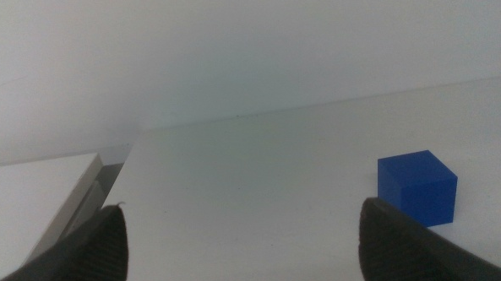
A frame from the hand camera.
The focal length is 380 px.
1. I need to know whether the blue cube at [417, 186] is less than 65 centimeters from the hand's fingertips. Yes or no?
Yes.
